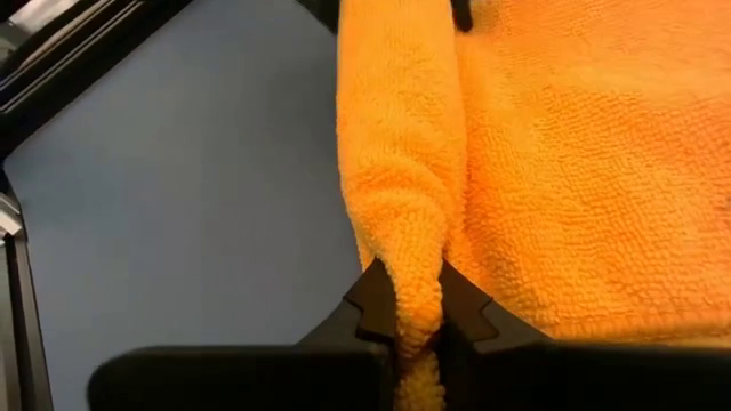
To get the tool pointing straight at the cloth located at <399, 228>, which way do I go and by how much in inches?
left 0.1, up 0.7
